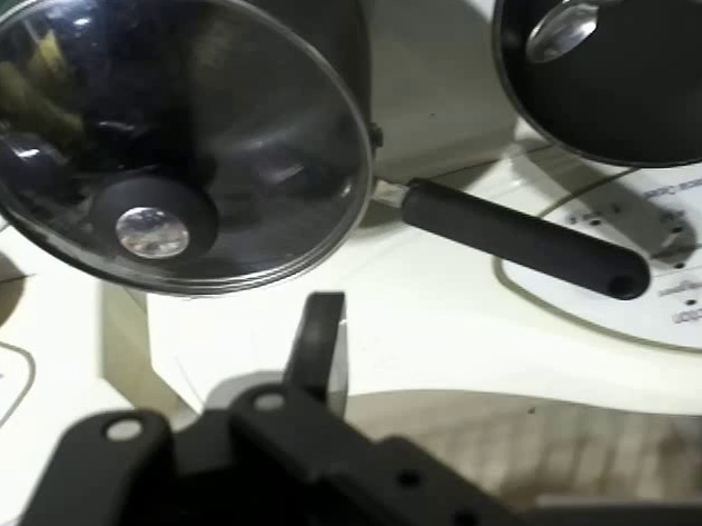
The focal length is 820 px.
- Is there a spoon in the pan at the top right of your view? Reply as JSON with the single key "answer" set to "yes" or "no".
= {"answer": "yes"}
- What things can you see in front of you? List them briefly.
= lidded pan, glass lid, second dark pan, metal spoon, white surface with printed labels
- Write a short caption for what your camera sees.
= Two dark pans, one covered with a glass lid, sit on a white surface above a black gripper.
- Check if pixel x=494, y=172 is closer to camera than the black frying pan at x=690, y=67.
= No.
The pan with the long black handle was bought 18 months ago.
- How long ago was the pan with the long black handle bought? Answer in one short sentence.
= It was bought 18 months ago.
